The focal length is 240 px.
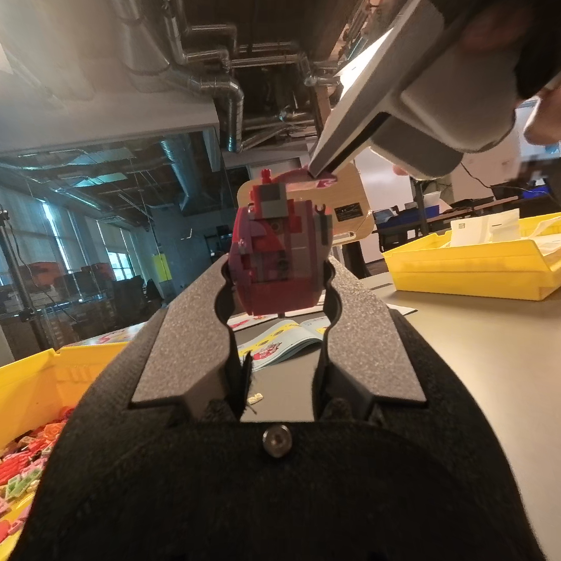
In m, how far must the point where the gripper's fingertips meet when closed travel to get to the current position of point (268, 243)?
0.035

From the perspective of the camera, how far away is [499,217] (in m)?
0.475

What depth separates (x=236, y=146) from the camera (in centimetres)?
340.3

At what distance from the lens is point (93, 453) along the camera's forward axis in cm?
5.1

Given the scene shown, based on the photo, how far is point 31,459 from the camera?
263 mm

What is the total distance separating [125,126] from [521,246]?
3.359 m

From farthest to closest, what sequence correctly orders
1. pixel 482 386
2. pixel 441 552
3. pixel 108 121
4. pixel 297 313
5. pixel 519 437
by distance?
pixel 108 121
pixel 297 313
pixel 482 386
pixel 519 437
pixel 441 552

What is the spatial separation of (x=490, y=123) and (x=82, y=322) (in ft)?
15.688

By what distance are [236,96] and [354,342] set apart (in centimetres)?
333.9

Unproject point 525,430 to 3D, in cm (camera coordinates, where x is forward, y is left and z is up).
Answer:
(17.5, -18.2, -11.1)

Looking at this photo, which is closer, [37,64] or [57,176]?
[37,64]

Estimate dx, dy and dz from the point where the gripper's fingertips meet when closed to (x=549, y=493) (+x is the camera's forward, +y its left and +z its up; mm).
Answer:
(-16, -155, -138)

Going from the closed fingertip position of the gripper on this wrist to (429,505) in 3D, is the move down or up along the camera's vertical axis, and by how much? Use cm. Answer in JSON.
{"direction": "down", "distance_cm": 5.5}

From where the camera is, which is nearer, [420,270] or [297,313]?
[420,270]

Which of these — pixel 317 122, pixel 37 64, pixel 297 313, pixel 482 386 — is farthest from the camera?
pixel 317 122

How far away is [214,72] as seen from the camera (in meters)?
2.570

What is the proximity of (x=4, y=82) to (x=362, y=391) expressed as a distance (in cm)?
387.4

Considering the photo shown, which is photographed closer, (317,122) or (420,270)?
(420,270)

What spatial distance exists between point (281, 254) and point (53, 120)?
3.575m

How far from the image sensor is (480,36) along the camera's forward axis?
0.084 m

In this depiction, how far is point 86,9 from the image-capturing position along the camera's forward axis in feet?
6.073

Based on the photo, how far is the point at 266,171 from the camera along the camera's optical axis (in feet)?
0.376

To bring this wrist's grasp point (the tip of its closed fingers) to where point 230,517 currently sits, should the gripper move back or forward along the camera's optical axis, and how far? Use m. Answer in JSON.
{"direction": "back", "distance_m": 0.112}

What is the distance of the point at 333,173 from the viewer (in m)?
0.129

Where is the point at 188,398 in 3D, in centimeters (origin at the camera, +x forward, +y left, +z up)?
(6.2, 2.4, -3.1)

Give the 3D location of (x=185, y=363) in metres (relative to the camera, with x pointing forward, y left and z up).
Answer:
(0.071, 0.029, -0.025)

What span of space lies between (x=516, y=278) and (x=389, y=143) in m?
0.410
